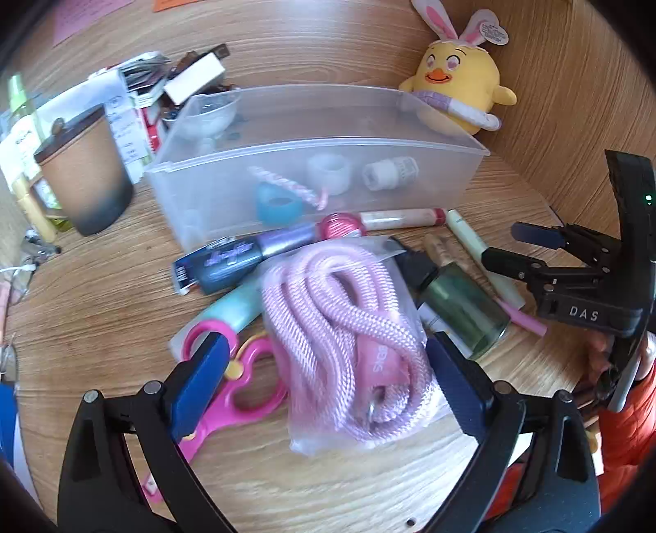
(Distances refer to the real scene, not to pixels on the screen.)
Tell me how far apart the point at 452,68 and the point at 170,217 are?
39.6cm

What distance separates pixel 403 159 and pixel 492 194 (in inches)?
7.25

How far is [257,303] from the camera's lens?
13.6 centimetres

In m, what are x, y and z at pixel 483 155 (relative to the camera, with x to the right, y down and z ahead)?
(0.133, -0.094, 0.170)

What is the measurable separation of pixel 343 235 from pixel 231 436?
14.8cm

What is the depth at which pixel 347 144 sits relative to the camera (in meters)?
0.141

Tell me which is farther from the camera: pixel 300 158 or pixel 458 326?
pixel 300 158

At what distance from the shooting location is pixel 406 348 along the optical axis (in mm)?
97

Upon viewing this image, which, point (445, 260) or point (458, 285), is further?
point (445, 260)

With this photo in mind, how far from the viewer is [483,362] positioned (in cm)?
13.8

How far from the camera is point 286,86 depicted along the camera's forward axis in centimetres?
21.9

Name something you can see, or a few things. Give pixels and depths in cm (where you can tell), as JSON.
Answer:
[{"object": "clear bin", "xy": [319, 159]}, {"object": "bagged pink rope", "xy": [340, 327]}, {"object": "table", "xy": [103, 287]}, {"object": "green bottle", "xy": [463, 308], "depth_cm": 12.2}]

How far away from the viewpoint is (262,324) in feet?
0.474

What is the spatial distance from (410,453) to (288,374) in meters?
0.083

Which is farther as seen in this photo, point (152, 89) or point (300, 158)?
point (152, 89)

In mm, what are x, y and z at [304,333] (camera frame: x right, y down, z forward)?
(-10, 30, 108)

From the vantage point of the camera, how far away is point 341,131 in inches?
11.32

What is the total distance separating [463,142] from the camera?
19.3cm
